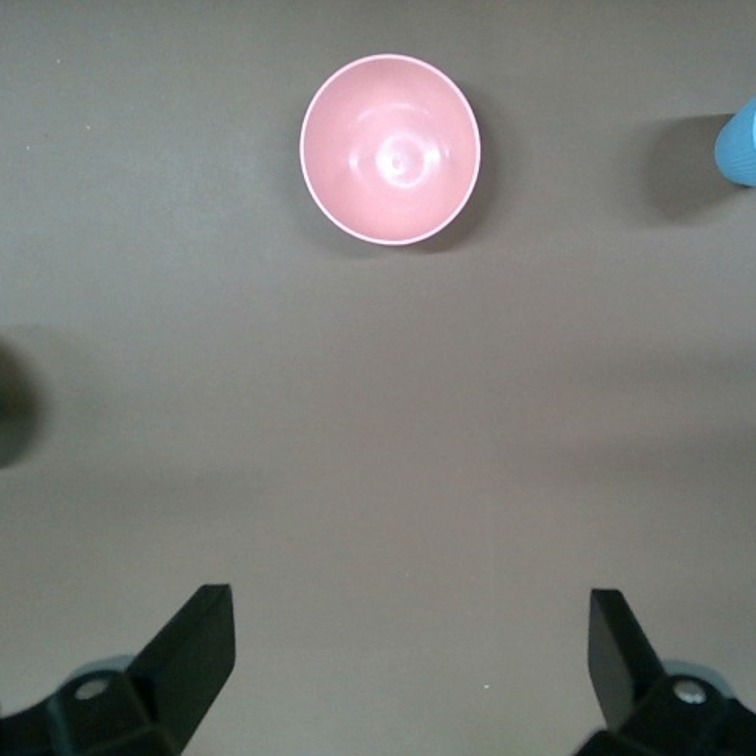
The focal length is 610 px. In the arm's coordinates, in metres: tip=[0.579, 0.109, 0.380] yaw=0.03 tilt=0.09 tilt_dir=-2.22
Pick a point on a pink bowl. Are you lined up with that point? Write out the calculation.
Pink bowl: at (388, 140)
Spot straight below the gripper: (465, 368)
Gap right in the picture ≈ -0.059 m
Gap up in the picture ≈ 0.189 m
Picture right, in the arm's axes = (cos(yaw), sin(yaw)) = (cos(0.03), sin(0.03)) = (1.000, 0.030)
Picture up, in the arm's axes = (-sin(yaw), cos(yaw)) = (-0.030, 1.000)
Move = gap right × picture right + gap up × picture up = -0.059 × (1.000, 0.030) + 0.189 × (-0.030, 1.000) = (-0.065, 0.187) m
Goal = tip + move = (0.579, 0.109) + (-0.065, 0.187) = (0.514, 0.296) m
Length of the move = √((-0.065)² + 0.187²) = 0.198 m
Lined up (within 0.02 m)? 0.198 ≥ 0.02, so no
